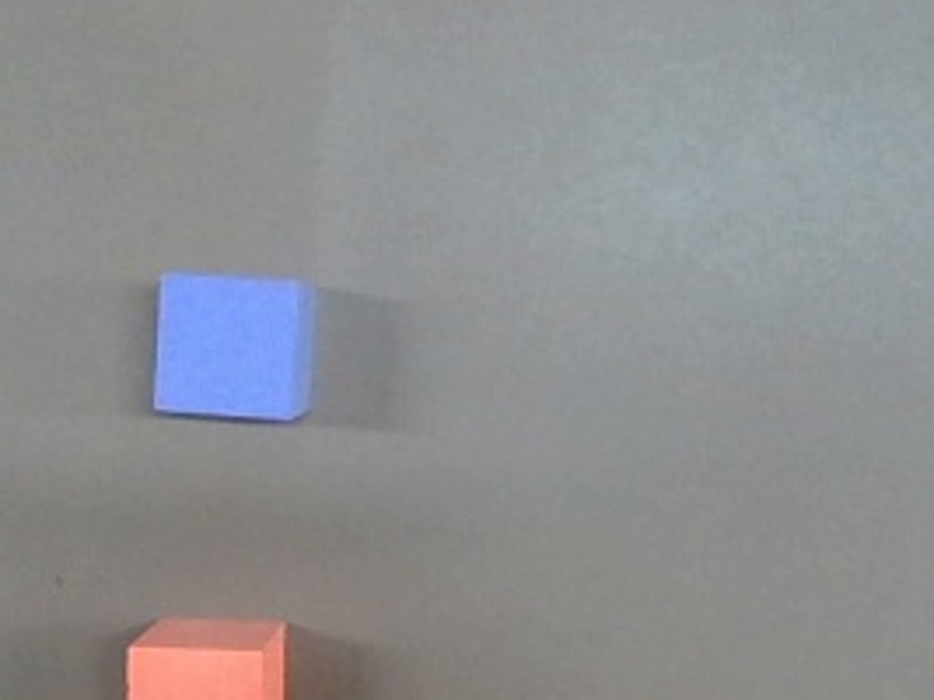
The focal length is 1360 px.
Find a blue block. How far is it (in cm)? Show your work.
Position in the image: (229, 330)
Endpoints: (160, 343), (314, 350)
Size in pixels = √((314 − 160)² + (350 − 343)²) = 154 px
Real size ≈ 6.7 cm
Depth = focal length × real size / size in pixels = 1360 × 6.7 / 154 = 59.2 cm
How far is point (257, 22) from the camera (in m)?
0.627
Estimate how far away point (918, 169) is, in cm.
62.4
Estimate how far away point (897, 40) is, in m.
0.616
